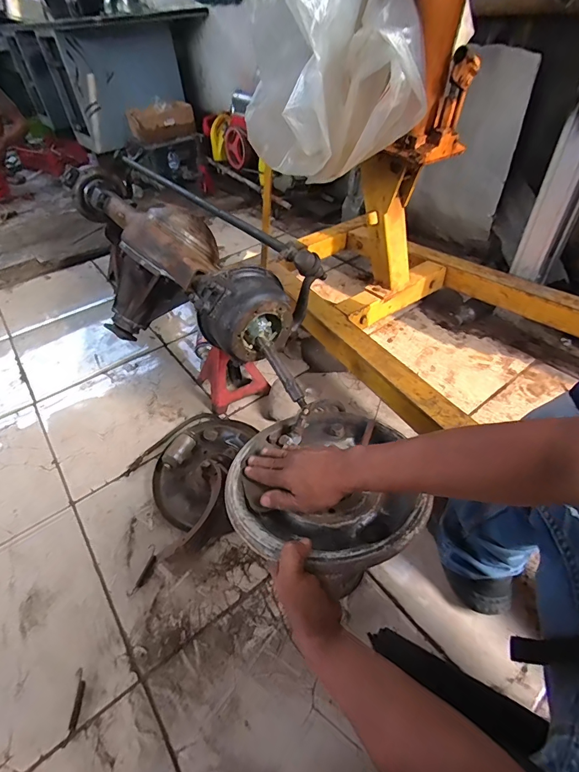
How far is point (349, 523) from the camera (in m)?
0.503
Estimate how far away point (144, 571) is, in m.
0.762
